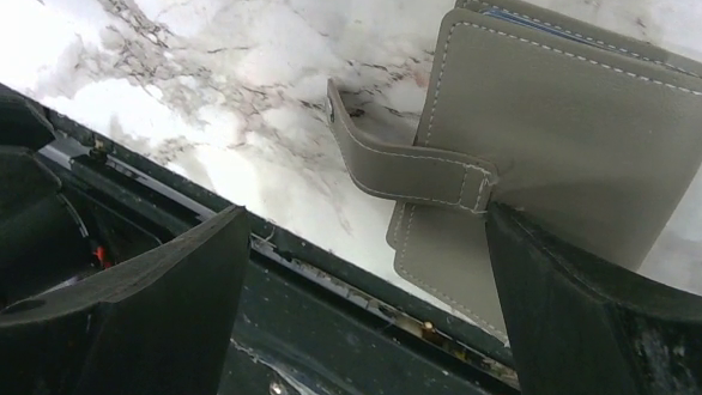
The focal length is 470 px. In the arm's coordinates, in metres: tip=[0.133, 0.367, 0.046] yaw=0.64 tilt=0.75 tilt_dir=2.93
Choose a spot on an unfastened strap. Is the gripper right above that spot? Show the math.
Unfastened strap: pixel (401, 164)
Where the gripper would land: (385, 204)
Gap right in the image: about 0.006 m
Gap up in the image: about 0.014 m
Image right, in the arm's axes = (cos(yaw), sin(yaw)) = (cos(0.64), sin(0.64)) = (0.802, 0.597)
Image up, in the arm's axes = (-sin(yaw), cos(yaw)) = (-0.597, 0.802)
Move = gap right * image right + gap up * image up = 0.006 * (0.802, 0.597) + 0.014 * (-0.597, 0.802) = (-0.004, 0.015) m
Target = tip + move = (0.133, 0.367) + (-0.004, 0.015) = (0.129, 0.382) m
Distance to move = sqrt((-0.004)^2 + 0.015^2) = 0.016 m
Lined up (within 0.02 m)? 0.016 < 0.02, so yes
